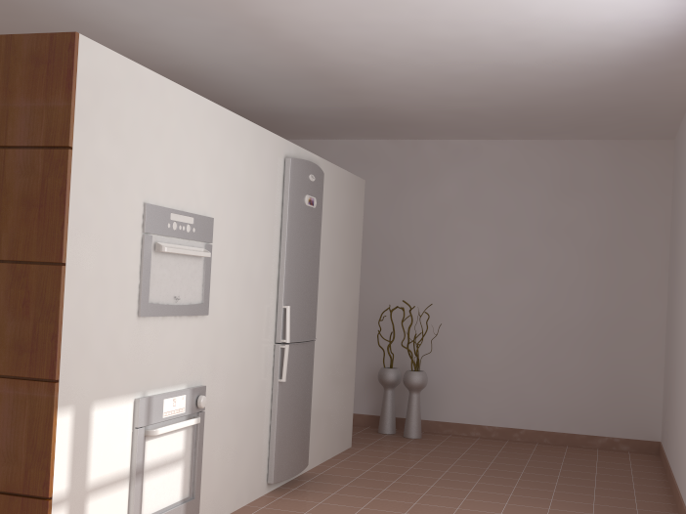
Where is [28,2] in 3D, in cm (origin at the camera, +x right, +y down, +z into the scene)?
(-155, -125, 433)

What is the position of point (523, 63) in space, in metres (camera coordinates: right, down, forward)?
(1.02, -1.10, 4.90)

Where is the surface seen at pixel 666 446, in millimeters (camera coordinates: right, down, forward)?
(2319, 1353, 6125)

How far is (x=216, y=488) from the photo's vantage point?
13.8 feet

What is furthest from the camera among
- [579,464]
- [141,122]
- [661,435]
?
[661,435]

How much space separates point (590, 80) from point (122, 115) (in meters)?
3.04

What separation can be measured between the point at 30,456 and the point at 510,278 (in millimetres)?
4908

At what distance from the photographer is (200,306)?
3.96 m

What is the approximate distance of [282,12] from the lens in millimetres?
4249

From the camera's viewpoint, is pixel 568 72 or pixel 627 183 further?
pixel 627 183

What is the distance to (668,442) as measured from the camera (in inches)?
235

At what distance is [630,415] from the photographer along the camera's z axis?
22.5 ft

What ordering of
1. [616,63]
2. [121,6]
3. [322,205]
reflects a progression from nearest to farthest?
[121,6] → [616,63] → [322,205]

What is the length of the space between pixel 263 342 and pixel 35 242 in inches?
74.4

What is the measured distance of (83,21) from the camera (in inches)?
181

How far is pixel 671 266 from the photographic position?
650cm

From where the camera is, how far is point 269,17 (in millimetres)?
4341

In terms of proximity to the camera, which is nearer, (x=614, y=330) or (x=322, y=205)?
(x=322, y=205)

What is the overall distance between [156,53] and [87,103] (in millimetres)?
2166

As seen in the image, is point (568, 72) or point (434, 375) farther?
point (434, 375)

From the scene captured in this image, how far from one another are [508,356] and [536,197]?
1.33 metres

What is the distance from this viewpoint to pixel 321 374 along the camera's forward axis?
5712 millimetres

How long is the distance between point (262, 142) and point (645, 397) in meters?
3.99
